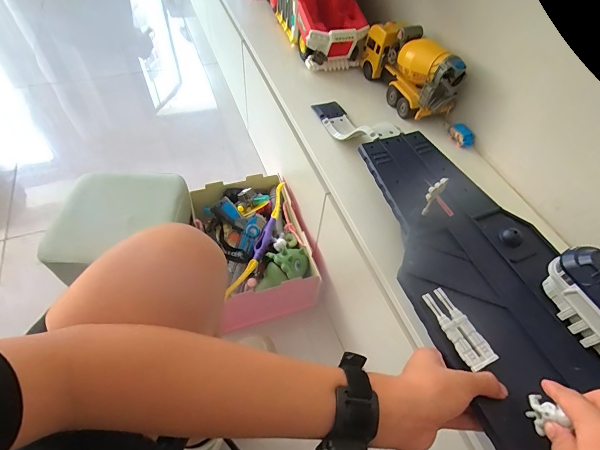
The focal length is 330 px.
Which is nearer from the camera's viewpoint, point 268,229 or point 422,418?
point 422,418

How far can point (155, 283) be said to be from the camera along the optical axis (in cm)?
32.1

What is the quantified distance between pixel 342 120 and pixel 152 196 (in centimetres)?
47.5

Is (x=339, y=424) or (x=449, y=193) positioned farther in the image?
(x=449, y=193)

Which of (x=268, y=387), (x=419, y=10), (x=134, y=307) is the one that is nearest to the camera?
(x=268, y=387)

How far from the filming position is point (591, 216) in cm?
54.1

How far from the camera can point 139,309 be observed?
31.1cm

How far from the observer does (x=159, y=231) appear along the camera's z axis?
32.6cm

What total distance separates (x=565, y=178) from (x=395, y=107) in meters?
0.344

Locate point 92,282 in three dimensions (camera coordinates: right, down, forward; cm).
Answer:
(-18.9, 5.3, 30.6)

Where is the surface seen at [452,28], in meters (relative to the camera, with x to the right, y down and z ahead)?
(0.308, -0.395, 0.673)

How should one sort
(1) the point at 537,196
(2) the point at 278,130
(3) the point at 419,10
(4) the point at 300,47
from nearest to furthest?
(1) the point at 537,196, (3) the point at 419,10, (4) the point at 300,47, (2) the point at 278,130

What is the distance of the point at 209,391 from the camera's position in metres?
0.245

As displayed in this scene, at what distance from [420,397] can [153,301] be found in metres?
0.254

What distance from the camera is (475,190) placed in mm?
492

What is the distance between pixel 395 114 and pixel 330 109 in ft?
0.511

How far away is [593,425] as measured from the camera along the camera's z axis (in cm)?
23.6

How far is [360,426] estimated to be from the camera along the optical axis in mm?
260

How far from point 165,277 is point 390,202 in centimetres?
31.2

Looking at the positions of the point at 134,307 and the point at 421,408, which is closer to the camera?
the point at 421,408

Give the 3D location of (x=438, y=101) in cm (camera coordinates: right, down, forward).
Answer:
(27.5, -24.4, 66.4)

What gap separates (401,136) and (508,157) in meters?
0.233

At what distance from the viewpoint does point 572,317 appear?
37.0 cm
